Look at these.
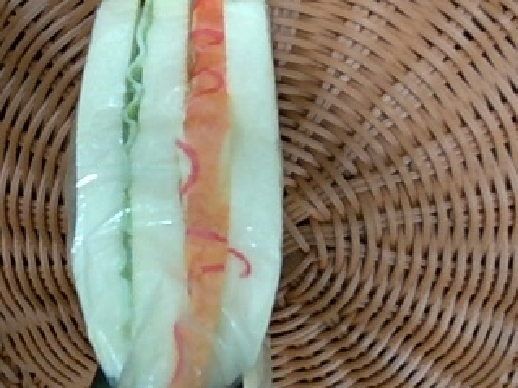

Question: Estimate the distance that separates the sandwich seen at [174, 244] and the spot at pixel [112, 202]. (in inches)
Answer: About 0.8 inches.

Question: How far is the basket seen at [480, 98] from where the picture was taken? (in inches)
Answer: About 7.9 inches.

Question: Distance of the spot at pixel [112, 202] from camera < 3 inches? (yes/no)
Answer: No.

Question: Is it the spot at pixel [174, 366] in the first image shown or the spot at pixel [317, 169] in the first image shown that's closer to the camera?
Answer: The spot at pixel [174, 366] in the first image shown.

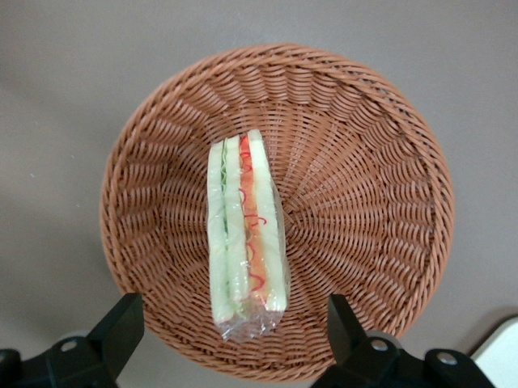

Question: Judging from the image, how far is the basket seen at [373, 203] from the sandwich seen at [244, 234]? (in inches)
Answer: About 5.6 inches.

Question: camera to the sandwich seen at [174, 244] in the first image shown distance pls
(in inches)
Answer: About 5.5 inches.

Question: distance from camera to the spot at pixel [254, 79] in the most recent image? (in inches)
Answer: About 9.9 inches.

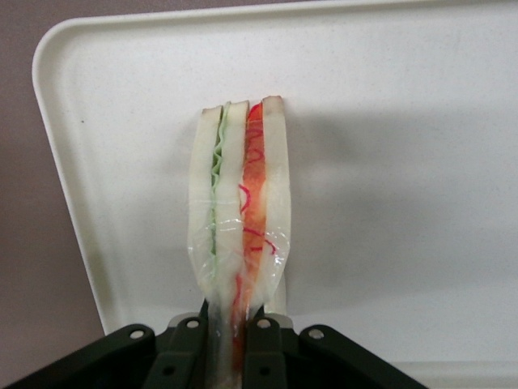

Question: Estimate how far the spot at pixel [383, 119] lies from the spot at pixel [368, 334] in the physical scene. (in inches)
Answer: About 6.3 inches.

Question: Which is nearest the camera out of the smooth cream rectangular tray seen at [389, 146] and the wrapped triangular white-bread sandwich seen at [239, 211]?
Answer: The wrapped triangular white-bread sandwich.

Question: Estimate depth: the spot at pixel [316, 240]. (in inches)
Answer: About 8.4 inches.

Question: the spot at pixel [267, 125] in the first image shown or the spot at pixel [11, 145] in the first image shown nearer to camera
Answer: The spot at pixel [267, 125] in the first image shown.

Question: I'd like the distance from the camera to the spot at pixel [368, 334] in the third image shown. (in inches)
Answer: About 9.4 inches.

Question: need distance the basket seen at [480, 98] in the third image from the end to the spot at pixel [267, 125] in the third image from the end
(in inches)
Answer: About 3.3 inches.

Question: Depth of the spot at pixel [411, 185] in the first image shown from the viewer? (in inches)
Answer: About 8.3 inches.

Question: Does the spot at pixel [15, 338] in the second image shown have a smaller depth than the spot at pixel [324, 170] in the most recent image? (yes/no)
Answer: No.

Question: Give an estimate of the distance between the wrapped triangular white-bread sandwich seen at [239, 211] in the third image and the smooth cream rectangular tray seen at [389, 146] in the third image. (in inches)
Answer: About 4.2 inches.

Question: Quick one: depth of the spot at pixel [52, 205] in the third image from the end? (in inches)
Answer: About 8.6 inches.

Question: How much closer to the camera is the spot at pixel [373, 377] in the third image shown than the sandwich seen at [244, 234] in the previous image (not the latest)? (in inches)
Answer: 4.9 inches.

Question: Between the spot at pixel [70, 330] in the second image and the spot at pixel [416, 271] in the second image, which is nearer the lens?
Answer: The spot at pixel [416, 271] in the second image.

